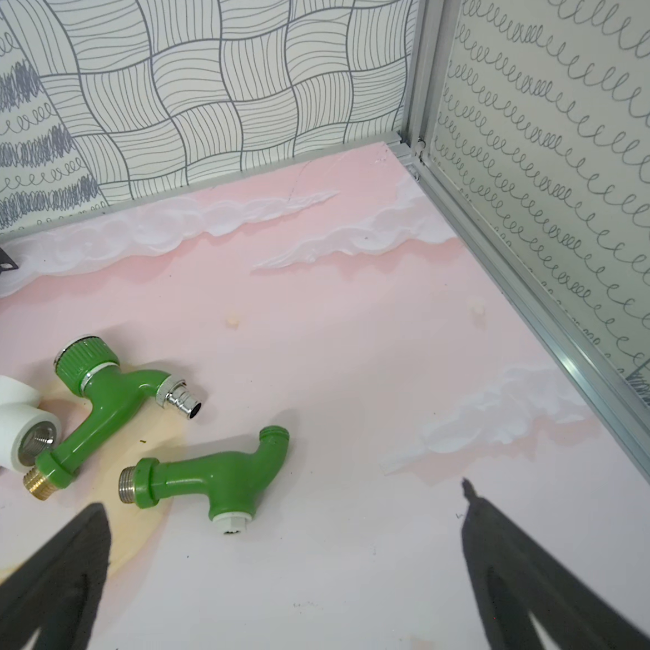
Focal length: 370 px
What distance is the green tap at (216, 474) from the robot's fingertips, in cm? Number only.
14.5
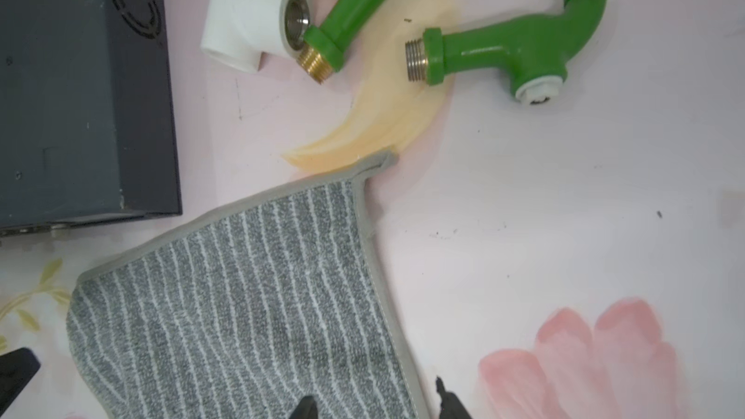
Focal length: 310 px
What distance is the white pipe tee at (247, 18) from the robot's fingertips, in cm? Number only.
20.1
